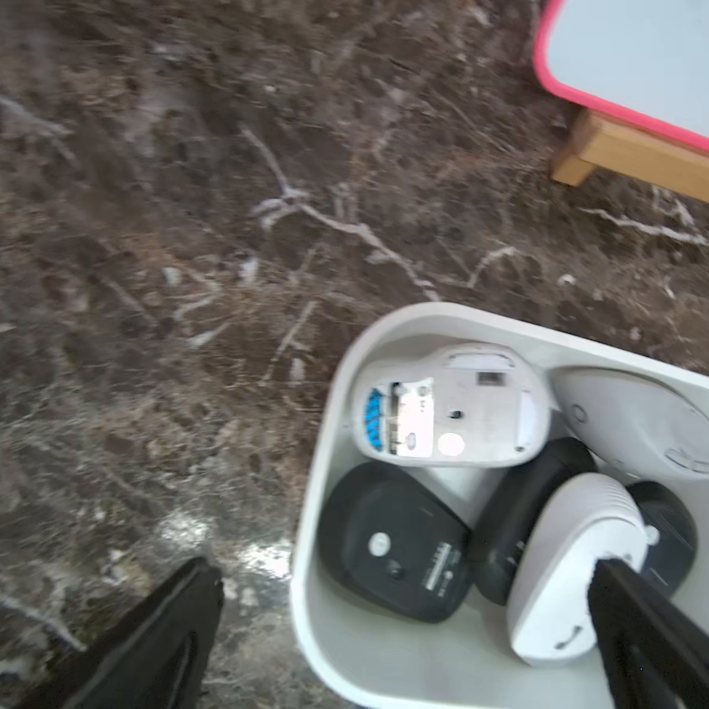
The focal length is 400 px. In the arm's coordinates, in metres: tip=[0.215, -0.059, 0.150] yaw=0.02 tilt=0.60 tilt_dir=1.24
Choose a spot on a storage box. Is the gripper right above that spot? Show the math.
Storage box: at (389, 660)
Where the gripper would land: (355, 479)
Error right in the image ≈ 0.015 m
Error up in the image ≈ -0.076 m
Image right, in the arm's axes = (cos(yaw), sin(yaw)) = (cos(0.02), sin(0.02)) = (1.000, 0.020)
Image up, in the arm's axes = (-sin(yaw), cos(yaw)) = (-0.020, 1.000)
Move = error right × image right + error up × image up = 0.015 × (1.000, 0.020) + (-0.076) × (-0.020, 1.000) = (0.017, -0.076) m
New position = tip + move = (0.215, -0.059) + (0.017, -0.076) = (0.232, -0.135) m
Length of the move = √(0.017² + (-0.076)²) = 0.078 m
Lined up (within 0.02 m)? 0.078 ≥ 0.02, so no
